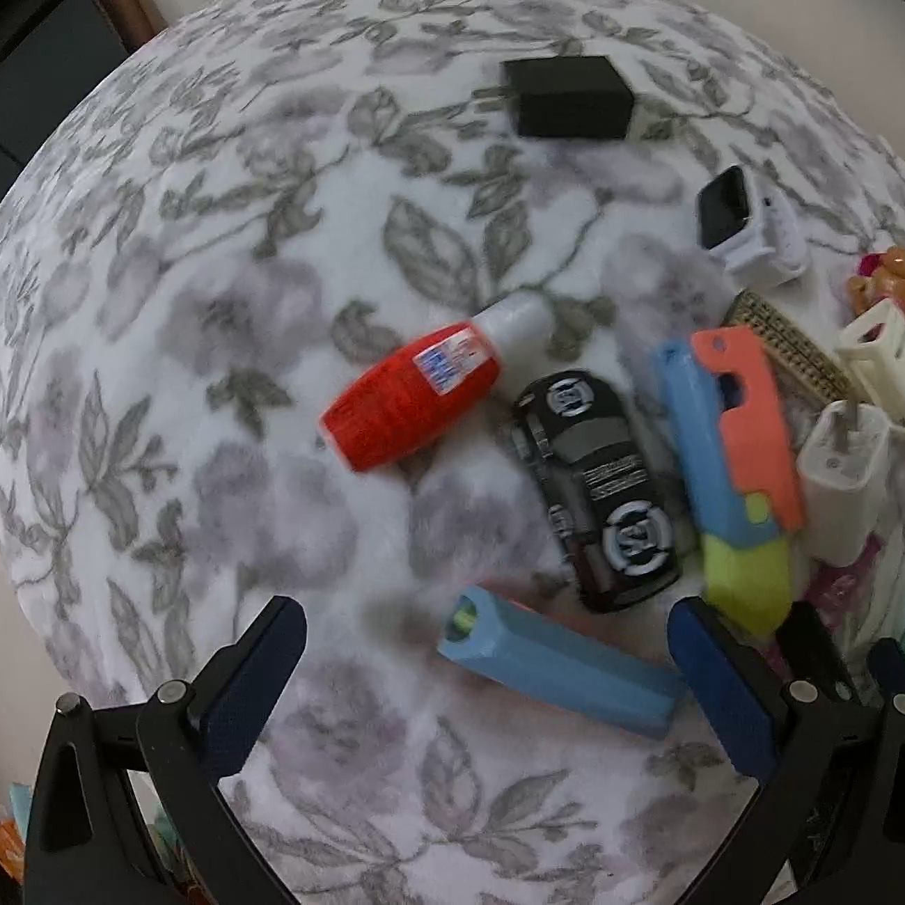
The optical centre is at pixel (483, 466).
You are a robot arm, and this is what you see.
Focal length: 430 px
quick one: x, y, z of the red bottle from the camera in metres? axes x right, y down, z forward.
(-0.019, -0.019, 0.101)
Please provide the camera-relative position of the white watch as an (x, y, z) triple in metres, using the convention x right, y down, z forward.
(0.079, -0.078, 0.094)
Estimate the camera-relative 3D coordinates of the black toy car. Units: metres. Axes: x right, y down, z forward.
(0.021, -0.010, 0.102)
